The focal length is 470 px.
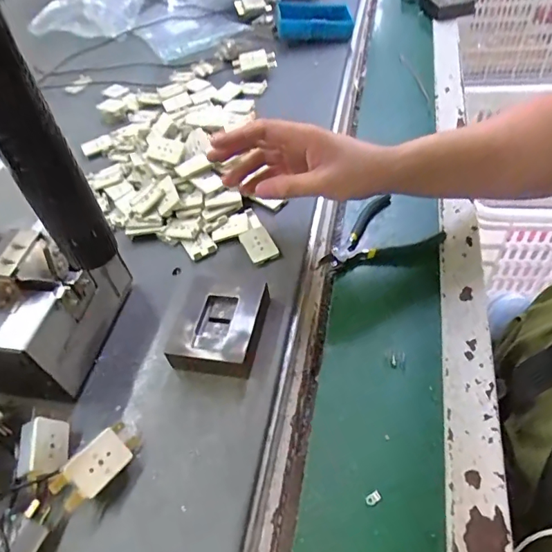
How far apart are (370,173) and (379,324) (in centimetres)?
13.5

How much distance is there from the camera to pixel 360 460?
351mm

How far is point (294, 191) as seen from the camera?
385 millimetres

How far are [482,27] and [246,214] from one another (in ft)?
4.381

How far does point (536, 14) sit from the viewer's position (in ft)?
4.388

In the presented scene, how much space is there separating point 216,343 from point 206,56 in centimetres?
55.0

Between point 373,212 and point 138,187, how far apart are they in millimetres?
262

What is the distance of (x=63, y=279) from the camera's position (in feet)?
1.166

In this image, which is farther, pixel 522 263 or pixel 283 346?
pixel 522 263

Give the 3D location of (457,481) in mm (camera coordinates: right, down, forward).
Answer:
(128, 146, 331)

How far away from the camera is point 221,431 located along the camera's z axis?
342mm

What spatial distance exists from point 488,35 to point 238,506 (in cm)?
156.4

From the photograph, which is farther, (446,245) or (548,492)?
(446,245)

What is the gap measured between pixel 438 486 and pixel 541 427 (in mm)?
97

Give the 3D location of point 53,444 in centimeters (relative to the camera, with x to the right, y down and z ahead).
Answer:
(-15.7, 11.9, 32.9)

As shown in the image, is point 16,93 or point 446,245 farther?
point 446,245

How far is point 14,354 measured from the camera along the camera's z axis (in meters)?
0.315

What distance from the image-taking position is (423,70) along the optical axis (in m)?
0.839

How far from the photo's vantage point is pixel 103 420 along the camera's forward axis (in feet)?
1.184

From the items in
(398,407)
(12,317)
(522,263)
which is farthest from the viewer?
(522,263)

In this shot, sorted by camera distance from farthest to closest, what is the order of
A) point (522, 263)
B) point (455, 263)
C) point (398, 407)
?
point (522, 263) → point (455, 263) → point (398, 407)

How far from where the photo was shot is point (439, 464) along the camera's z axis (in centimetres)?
34.0

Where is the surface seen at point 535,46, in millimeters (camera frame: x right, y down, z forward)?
(771, -681, 1388)
